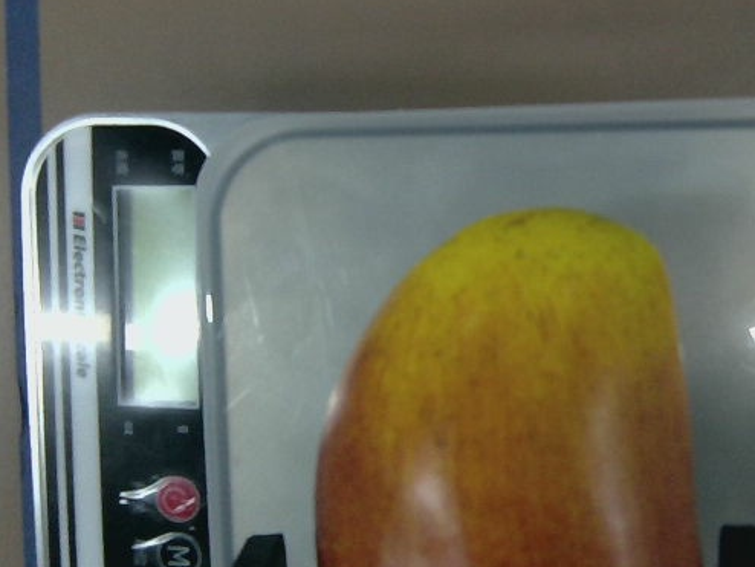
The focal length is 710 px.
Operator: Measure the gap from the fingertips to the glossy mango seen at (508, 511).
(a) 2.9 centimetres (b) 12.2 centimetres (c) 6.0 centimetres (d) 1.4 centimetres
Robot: c
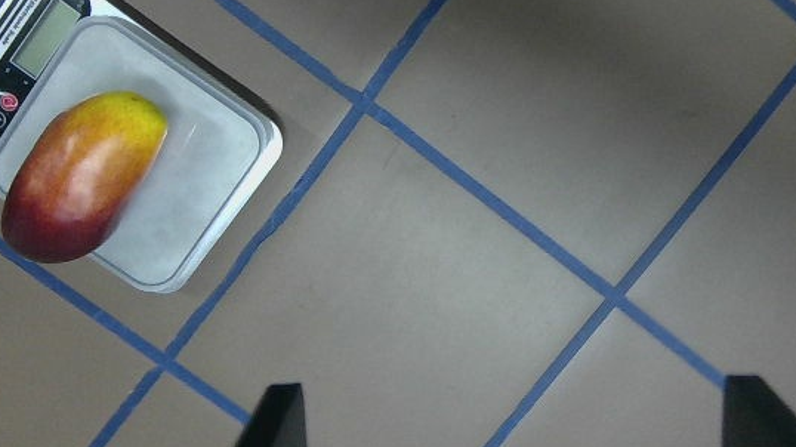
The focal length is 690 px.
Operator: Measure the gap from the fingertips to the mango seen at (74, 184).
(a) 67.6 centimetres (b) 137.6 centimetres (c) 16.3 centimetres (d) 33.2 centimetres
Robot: d
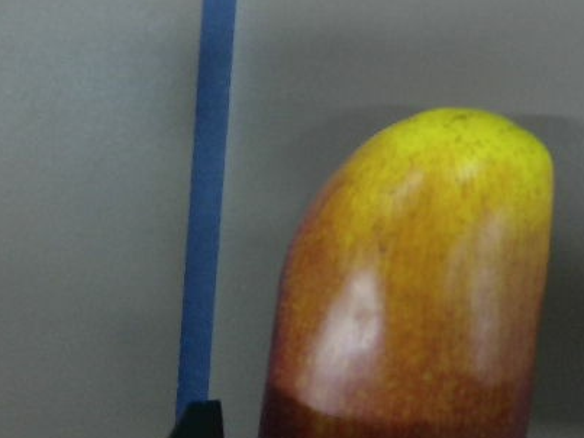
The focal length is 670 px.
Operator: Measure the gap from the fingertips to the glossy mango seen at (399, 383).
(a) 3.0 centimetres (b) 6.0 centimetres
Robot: a
